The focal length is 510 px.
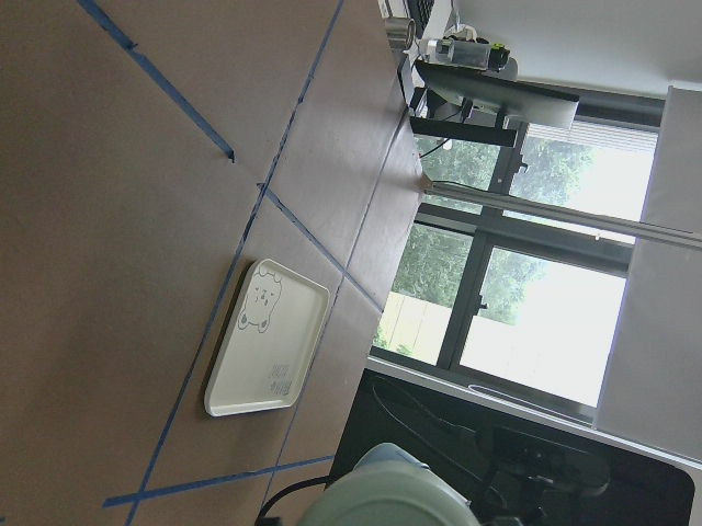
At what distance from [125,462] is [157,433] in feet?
0.156

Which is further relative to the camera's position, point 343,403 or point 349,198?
point 343,403

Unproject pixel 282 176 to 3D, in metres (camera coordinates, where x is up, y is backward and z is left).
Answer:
(0.123, -0.705, 0.095)

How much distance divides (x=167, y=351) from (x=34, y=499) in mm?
179

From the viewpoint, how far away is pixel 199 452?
0.681 meters

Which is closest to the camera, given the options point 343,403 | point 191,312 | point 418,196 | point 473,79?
point 191,312

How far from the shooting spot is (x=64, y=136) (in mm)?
383

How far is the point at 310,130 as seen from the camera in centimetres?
74.7

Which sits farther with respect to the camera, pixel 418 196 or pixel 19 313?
pixel 418 196

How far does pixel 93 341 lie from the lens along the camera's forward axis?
0.461m

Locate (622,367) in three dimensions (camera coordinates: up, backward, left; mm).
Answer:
(-446, -2234, -1188)

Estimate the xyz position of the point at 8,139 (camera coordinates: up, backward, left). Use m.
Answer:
(0.086, -0.344, 0.233)

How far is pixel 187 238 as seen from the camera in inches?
21.53

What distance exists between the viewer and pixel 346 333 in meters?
1.150

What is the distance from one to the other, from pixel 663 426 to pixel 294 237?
2.072 metres

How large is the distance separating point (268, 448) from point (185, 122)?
0.610 metres

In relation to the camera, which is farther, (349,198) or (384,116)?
(384,116)

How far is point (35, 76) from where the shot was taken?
1.152 feet

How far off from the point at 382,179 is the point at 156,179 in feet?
2.252

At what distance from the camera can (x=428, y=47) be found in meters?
1.460

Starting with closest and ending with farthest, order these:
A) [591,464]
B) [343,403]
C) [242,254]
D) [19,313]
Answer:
[591,464] < [19,313] < [242,254] < [343,403]

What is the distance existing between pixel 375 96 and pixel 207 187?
1.650 ft

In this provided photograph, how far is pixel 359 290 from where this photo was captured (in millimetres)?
1164
